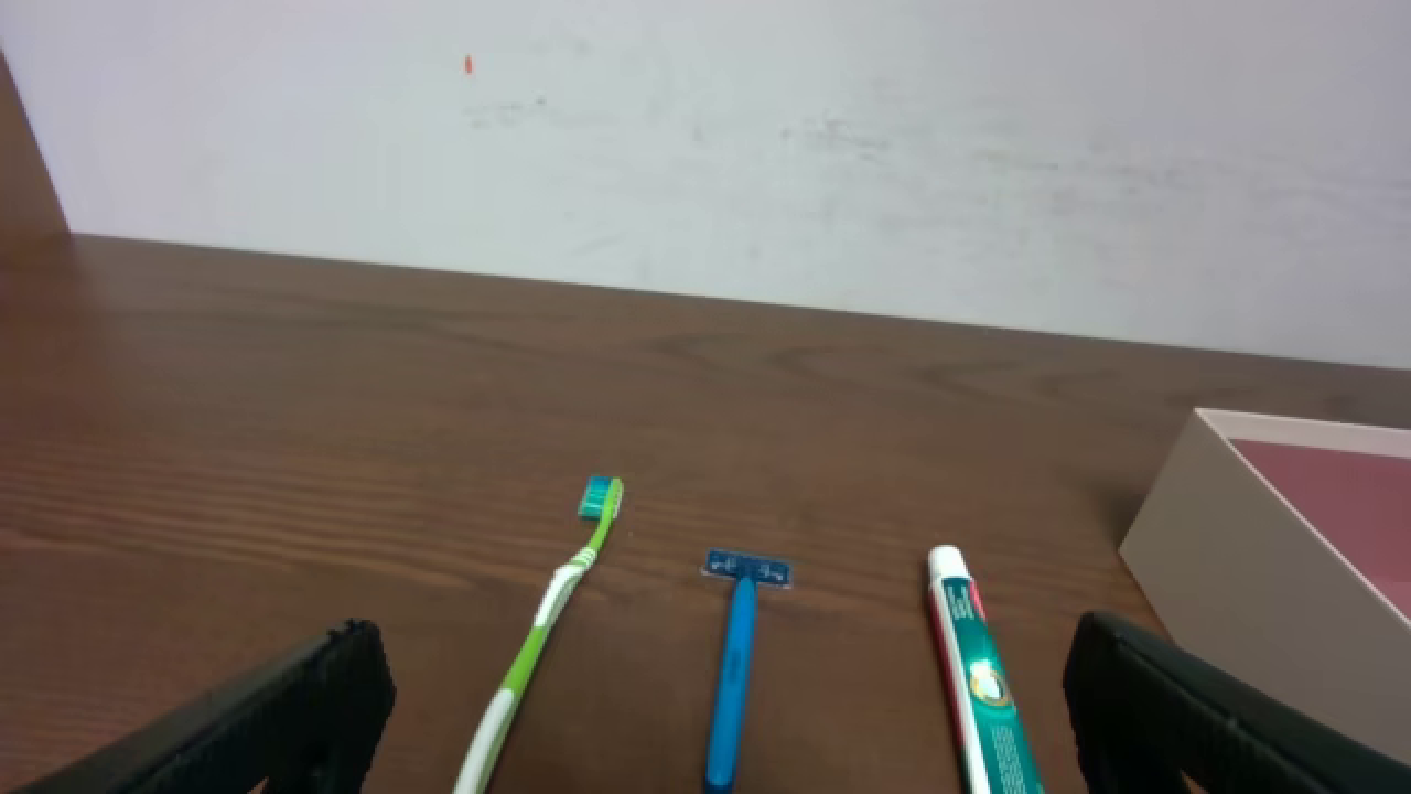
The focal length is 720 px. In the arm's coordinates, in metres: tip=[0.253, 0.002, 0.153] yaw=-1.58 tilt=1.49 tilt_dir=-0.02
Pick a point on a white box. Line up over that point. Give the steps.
White box: at (1266, 548)
Going straight down, the gripper lands: below the image
Offset right in the image: about 0.232 m
Offset up in the image: about 0.147 m
Image right, in the arm's axes = (cos(yaw), sin(yaw)) = (cos(-1.58), sin(-1.58)) = (-0.009, -1.000)
Image up, in the arm's axes = (-sin(yaw), cos(yaw)) = (1.000, -0.009)
Move = offset right * image right + offset up * image up = 0.232 * (-0.009, -1.000) + 0.147 * (1.000, -0.009) = (0.145, -0.233) m
New position = tip + move = (0.253, 0.002) + (0.145, -0.233) = (0.398, -0.231) m
Distance to move = sqrt(0.145^2 + (-0.233)^2) = 0.274 m
Already lined up (within 0.02 m)? 0.274 >= 0.02, so no
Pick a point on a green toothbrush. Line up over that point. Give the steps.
Green toothbrush: at (600, 506)
Going straight down, the gripper lands: below the image
Offset right in the image: about -0.038 m
Offset up in the image: about 0.217 m
Image right, in the arm's axes = (cos(yaw), sin(yaw)) = (cos(-1.58), sin(-1.58)) = (-0.009, -1.000)
Image up, in the arm's axes = (-sin(yaw), cos(yaw)) = (1.000, -0.009)
Move = offset right * image right + offset up * image up = -0.038 * (-0.009, -1.000) + 0.217 * (1.000, -0.009) = (0.217, 0.036) m
New position = tip + move = (0.253, 0.002) + (0.217, 0.036) = (0.470, 0.038) m
Distance to move = sqrt(0.217^2 + 0.036^2) = 0.220 m
Already lined up (within 0.02 m)? 0.220 >= 0.02, so no
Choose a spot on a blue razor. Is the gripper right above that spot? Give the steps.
Blue razor: at (737, 565)
Going straight down, the gripper lands: below the image
Offset right in the image: about 0.030 m
Offset up in the image: about 0.182 m
Image right, in the arm's axes = (cos(yaw), sin(yaw)) = (cos(-1.58), sin(-1.58)) = (-0.009, -1.000)
Image up, in the arm's axes = (-sin(yaw), cos(yaw)) = (1.000, -0.009)
Move = offset right * image right + offset up * image up = 0.030 * (-0.009, -1.000) + 0.182 * (1.000, -0.009) = (0.182, -0.032) m
New position = tip + move = (0.253, 0.002) + (0.182, -0.032) = (0.435, -0.030) m
Distance to move = sqrt(0.182^2 + (-0.032)^2) = 0.185 m
Lined up (within 0.02 m)? 0.185 >= 0.02, so no
